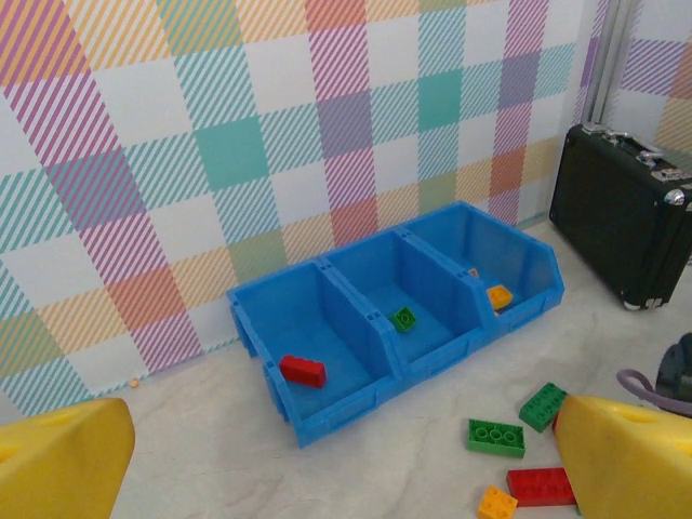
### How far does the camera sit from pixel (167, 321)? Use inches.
26

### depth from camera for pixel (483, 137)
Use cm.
78

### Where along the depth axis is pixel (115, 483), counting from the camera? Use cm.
9

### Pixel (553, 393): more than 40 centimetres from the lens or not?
yes

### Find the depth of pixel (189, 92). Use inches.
20

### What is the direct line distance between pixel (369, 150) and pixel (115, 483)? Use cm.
64

